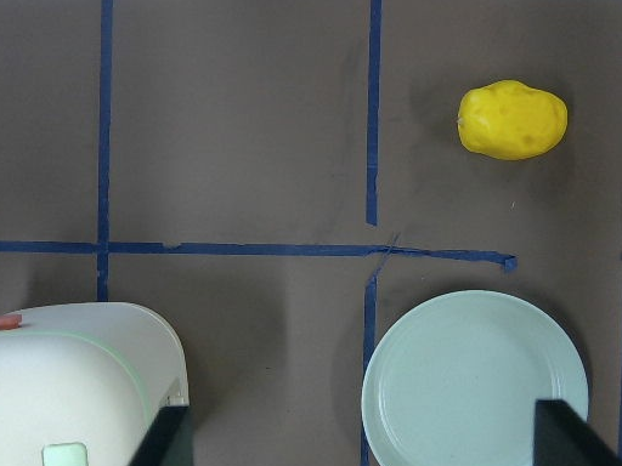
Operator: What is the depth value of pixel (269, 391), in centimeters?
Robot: about 52.2 centimeters
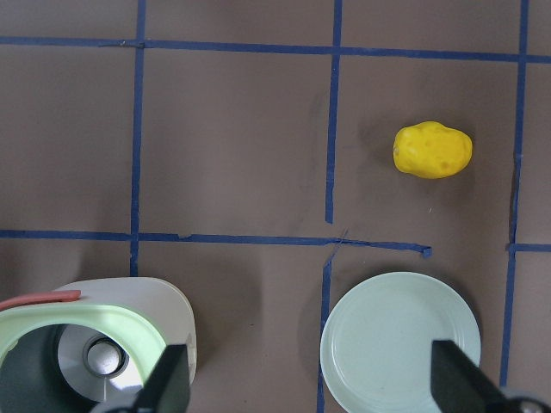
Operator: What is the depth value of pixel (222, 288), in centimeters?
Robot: about 50.5 centimeters
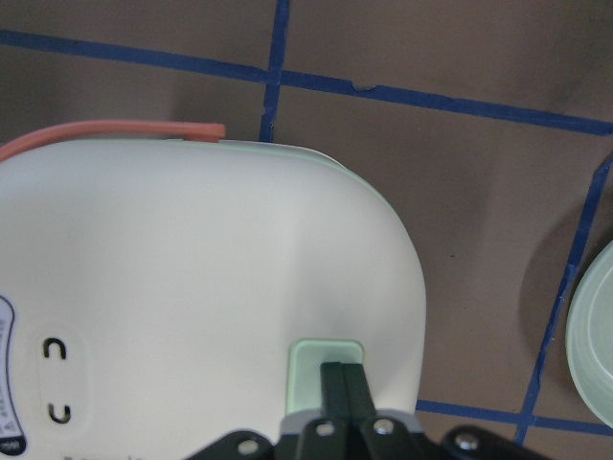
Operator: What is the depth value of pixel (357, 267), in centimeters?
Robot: about 15.3 centimeters
